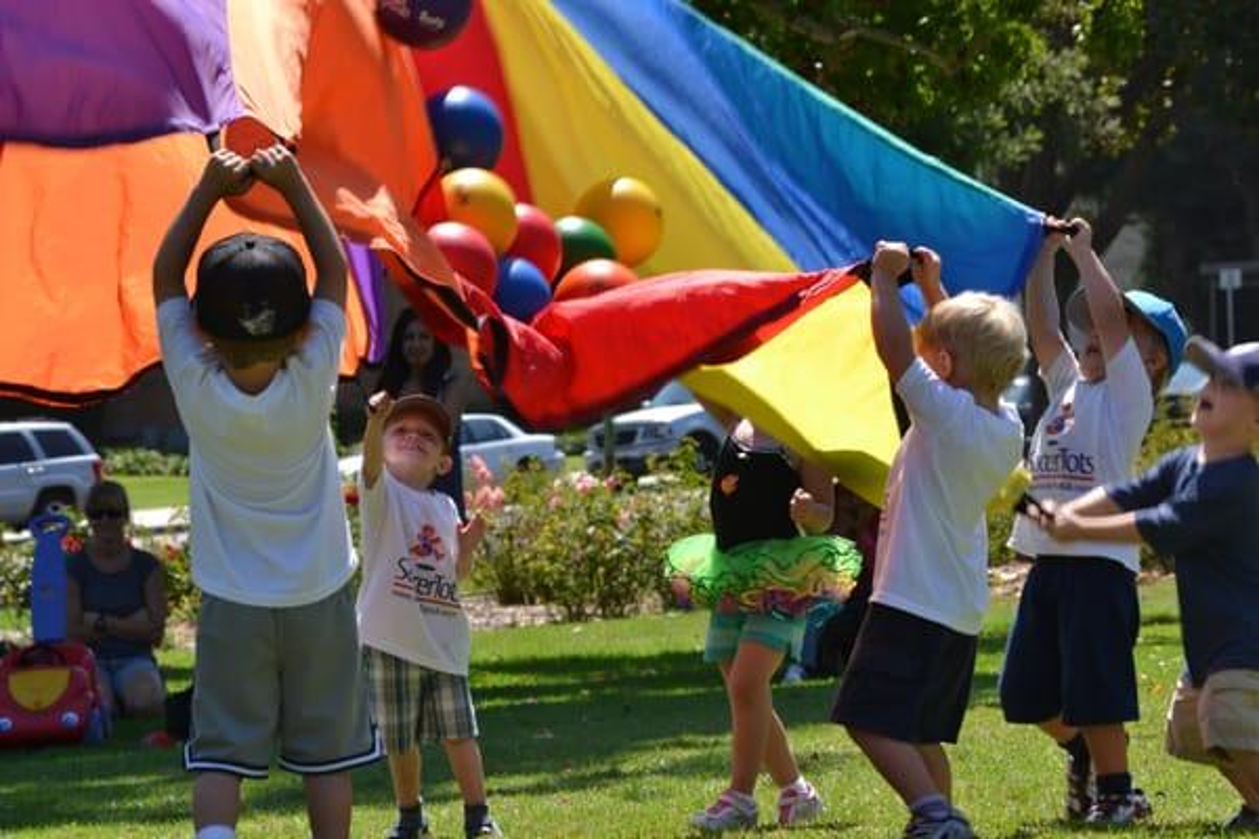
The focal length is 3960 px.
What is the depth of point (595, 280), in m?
14.210
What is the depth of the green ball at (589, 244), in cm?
1485.5
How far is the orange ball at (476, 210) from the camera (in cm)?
1426.2
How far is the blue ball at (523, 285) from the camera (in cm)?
1388.8
